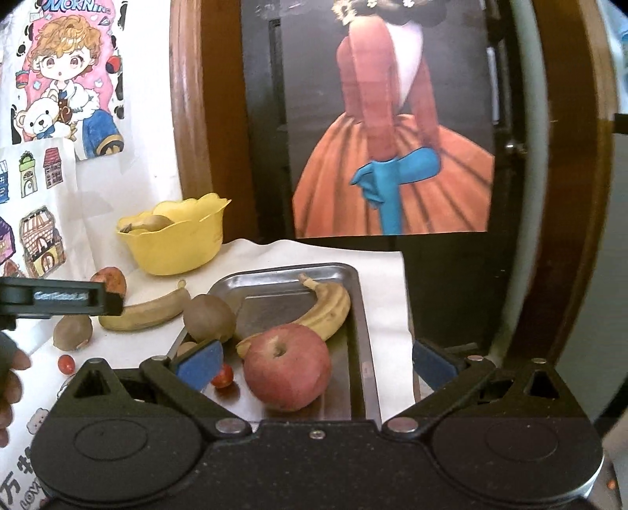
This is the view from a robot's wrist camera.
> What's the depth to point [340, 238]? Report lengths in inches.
32.4 inches
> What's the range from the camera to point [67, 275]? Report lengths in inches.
13.2 inches
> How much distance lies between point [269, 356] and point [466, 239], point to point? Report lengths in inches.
31.6 inches
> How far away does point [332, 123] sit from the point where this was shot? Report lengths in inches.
26.7 inches
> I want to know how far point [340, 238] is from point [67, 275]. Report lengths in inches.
26.5 inches
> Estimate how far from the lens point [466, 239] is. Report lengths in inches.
32.3 inches
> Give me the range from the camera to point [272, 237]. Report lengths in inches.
32.3 inches
